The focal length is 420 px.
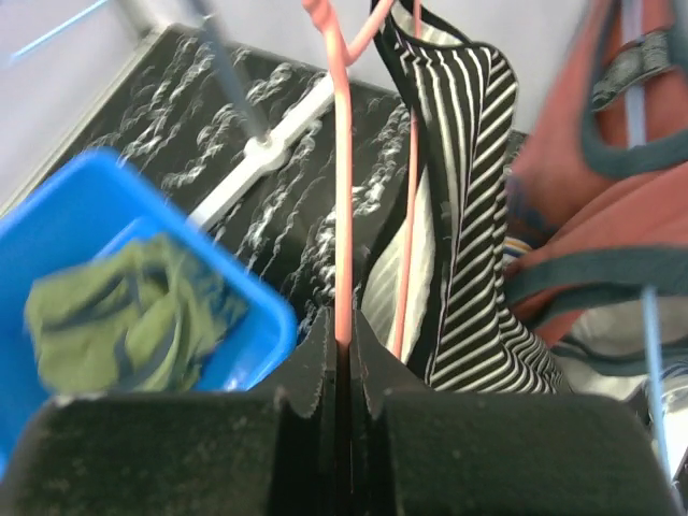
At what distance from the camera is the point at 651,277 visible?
0.152 m

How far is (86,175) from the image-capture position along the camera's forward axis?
0.547 m

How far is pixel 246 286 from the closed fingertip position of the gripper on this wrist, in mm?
318

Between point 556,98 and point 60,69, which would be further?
point 60,69

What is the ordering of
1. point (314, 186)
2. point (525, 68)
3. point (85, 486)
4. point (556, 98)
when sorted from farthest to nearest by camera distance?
point (314, 186) > point (525, 68) > point (556, 98) > point (85, 486)

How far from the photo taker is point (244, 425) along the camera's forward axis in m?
0.032

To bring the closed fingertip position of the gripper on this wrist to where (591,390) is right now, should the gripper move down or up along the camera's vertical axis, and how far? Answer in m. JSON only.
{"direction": "down", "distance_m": 0.088}

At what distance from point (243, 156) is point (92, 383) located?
15.07 inches

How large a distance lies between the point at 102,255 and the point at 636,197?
25.95 inches

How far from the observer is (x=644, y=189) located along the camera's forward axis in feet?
0.556

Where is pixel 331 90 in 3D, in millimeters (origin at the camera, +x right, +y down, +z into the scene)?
(-27, -276, 675)

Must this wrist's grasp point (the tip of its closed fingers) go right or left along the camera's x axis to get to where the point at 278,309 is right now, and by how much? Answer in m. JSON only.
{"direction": "left", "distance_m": 0.069}

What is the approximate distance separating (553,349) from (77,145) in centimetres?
78.7

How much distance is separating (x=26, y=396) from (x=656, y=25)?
26.80 inches

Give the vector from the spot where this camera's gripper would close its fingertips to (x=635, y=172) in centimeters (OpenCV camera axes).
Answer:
(13.7, -6.2, 4.7)

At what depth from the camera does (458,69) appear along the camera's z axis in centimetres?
16.7

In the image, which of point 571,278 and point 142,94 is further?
point 142,94

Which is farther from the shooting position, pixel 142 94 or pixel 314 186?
pixel 142 94

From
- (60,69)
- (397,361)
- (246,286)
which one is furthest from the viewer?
(60,69)

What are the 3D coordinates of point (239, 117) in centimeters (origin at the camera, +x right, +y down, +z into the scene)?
(-18.2, -24.2, 70.0)

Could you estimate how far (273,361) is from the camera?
0.415 metres

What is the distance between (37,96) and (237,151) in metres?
0.382

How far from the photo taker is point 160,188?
0.664 m

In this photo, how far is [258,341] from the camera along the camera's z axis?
0.548 metres

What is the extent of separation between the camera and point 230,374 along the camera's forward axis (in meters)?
0.535

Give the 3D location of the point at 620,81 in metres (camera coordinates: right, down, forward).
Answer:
(0.156, -0.104, 0.238)

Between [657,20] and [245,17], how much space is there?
2.090 feet
